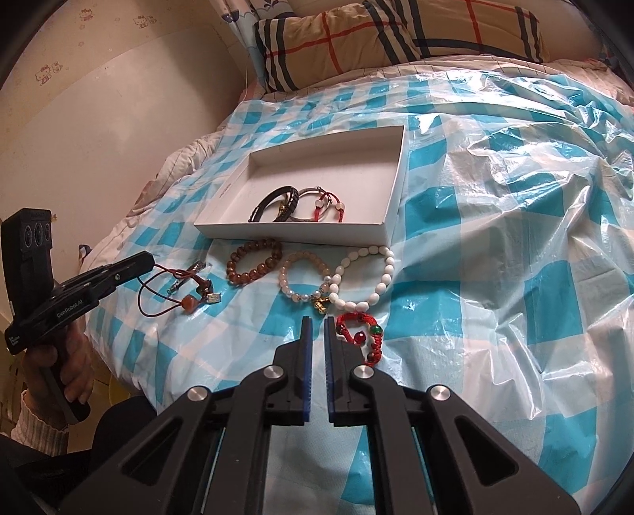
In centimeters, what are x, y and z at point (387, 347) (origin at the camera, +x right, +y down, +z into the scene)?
(4.6, 5.5, 15.3)

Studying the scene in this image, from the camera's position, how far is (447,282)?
0.170 metres

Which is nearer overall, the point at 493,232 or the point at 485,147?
the point at 493,232

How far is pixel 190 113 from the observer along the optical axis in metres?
0.830

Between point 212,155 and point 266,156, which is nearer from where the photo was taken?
point 266,156

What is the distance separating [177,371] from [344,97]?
0.753 meters

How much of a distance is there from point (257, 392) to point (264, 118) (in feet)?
2.800

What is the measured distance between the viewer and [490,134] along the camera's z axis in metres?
0.207

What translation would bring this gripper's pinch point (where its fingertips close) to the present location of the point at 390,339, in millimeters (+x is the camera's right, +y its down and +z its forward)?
(48, 14, 28)

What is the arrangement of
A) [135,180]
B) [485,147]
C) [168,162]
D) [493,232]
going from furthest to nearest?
[135,180] > [168,162] > [485,147] > [493,232]

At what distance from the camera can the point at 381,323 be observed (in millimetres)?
172

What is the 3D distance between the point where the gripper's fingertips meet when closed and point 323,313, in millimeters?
72

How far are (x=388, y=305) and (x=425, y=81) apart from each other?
2.136ft

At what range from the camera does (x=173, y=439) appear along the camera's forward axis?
45 millimetres

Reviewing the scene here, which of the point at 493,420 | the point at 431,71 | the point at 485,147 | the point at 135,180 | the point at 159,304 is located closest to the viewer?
the point at 493,420

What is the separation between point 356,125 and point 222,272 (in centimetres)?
34.6

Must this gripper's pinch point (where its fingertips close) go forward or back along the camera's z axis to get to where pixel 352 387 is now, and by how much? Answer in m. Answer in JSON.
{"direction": "back", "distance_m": 0.058}

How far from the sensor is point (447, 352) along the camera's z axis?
0.410 ft

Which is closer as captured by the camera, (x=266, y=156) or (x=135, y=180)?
(x=266, y=156)

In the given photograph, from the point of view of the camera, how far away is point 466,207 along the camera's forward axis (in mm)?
183

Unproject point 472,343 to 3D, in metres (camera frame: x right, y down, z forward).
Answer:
(0.095, 0.048, 0.123)

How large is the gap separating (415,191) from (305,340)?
210mm

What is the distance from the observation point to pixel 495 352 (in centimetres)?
11.3

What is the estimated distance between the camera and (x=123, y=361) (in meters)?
0.244

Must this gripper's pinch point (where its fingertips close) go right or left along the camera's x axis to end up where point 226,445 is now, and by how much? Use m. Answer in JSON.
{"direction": "left", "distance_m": 0.023}

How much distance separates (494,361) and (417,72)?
2.586 ft

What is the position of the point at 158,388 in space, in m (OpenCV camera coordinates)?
(-0.149, 0.114, 0.170)
